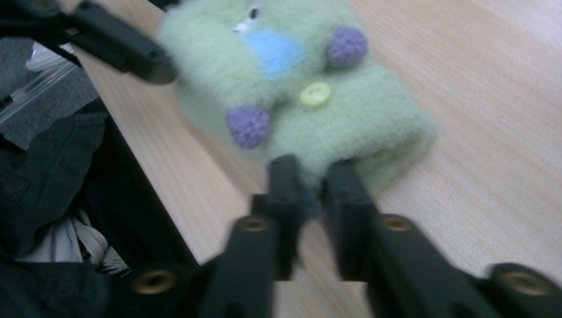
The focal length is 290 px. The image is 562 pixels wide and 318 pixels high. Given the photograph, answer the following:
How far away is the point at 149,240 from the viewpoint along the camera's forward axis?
22.4 centimetres

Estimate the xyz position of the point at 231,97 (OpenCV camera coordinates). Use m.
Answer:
(-0.018, -0.023, 0.108)

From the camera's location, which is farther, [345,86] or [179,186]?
[179,186]

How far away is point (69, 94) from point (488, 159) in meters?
1.285

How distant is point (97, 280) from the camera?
0.686ft

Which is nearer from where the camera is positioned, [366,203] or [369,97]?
[366,203]

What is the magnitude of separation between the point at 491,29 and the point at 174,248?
0.241 metres

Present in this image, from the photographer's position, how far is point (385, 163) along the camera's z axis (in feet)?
0.331

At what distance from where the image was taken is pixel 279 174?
84mm

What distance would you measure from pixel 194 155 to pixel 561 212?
15.6 centimetres

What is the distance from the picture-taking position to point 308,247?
0.120 metres

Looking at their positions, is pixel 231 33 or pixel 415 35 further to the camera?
pixel 415 35

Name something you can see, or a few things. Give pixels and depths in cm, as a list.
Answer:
- yellow button (316, 93): 11.2 cm

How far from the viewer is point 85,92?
103.5 centimetres

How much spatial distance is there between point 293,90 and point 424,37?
0.275 feet

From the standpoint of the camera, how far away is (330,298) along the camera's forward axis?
0.112m

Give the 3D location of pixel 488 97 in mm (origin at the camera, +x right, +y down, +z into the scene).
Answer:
(93, -28, 128)

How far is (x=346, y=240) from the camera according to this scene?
7.3 cm
